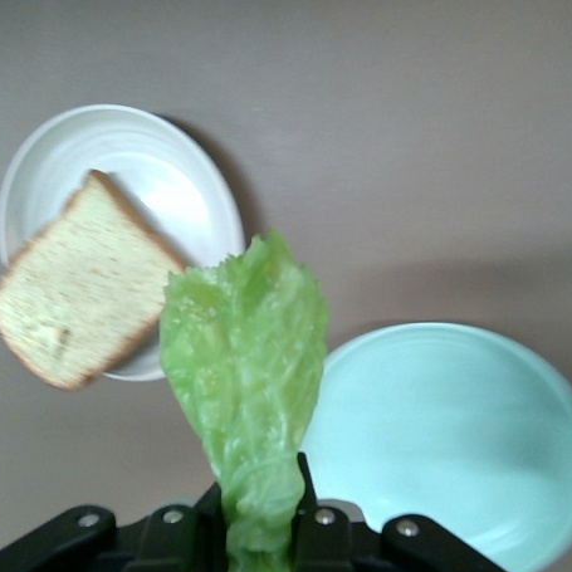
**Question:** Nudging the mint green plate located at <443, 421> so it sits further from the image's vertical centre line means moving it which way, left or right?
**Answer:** Right

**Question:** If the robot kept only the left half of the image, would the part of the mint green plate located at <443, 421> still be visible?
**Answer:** No

